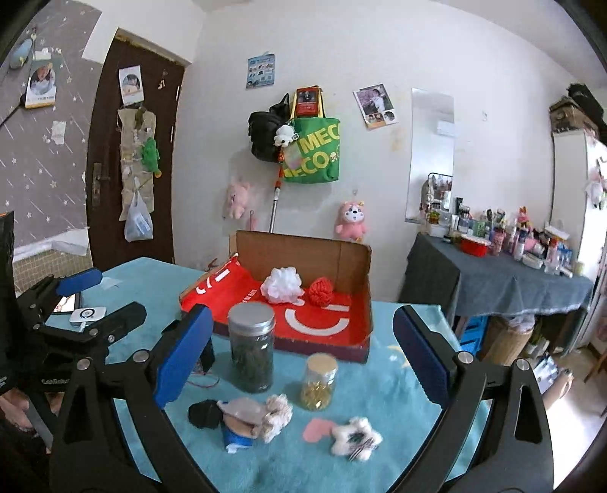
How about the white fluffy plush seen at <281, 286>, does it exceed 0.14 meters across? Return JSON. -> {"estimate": false}
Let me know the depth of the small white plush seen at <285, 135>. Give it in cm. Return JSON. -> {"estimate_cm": 117.3}
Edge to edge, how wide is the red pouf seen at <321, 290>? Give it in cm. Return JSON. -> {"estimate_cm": 5.9}
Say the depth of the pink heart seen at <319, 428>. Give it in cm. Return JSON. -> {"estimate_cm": 22.4}
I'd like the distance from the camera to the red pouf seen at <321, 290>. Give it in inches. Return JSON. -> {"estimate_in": 20.9}
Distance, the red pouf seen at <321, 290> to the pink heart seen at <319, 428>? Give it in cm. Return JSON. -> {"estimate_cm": 33.0}
